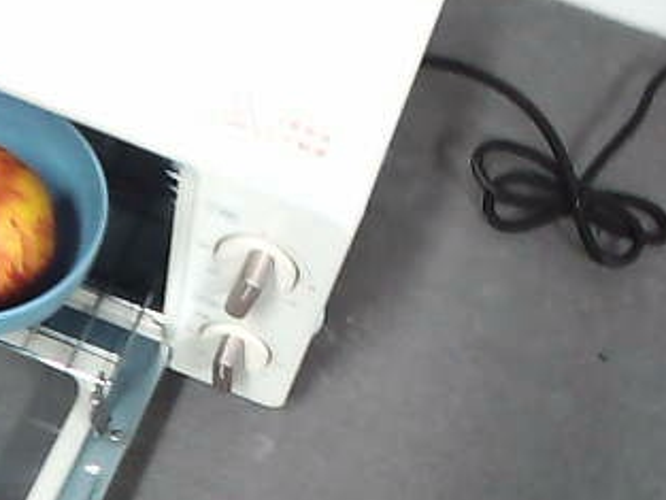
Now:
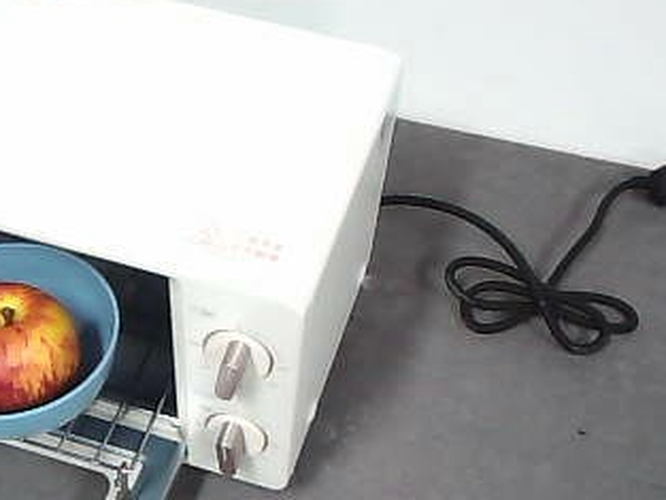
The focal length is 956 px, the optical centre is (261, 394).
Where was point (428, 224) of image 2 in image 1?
[452, 91]
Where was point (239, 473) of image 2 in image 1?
[234, 389]
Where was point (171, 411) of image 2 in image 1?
[157, 307]
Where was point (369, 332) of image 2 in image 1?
[378, 220]
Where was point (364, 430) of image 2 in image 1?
[367, 337]
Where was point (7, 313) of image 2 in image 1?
out of view
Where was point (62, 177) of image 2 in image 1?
[51, 13]
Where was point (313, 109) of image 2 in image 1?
out of view
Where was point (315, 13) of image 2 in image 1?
out of view
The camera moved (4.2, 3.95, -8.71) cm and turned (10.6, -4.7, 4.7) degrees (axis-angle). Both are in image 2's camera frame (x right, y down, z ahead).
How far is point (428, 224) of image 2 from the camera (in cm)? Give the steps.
In image 1: (452, 91)
Lens distortion: small
With the camera's turn undone = (452, 91) rotated by (-10.6, 4.7, -4.7) degrees = (507, 256)
Parallax in x = 507 - 428 = 79 px
Pixels from centre = 507 - 261 = 246 px
Depth = (focal length * move right - pixels from centre * move ahead) / parallax = (956 * 4.2 - 246 * (-8.71)) / 79 = (4015.2 - (-2142.66)) / 79 = 6157.86 / 79 = 77.9 cm
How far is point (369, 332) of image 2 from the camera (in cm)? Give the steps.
In image 1: (378, 220)
Lens distortion: small
With the camera's turn undone = (378, 220) rotated by (-10.6, 4.7, -4.7) degrees = (449, 385)
Parallax in x = 449 - 369 = 80 px
Pixels from centre = 449 - 261 = 188 px
Depth = (focal length * move right - pixels from centre * move ahead) / parallax = (956 * 4.2 - 188 * (-8.71)) / 80 = (4015.2 - (-1637.48)) / 80 = 5652.68 / 80 = 70.7 cm
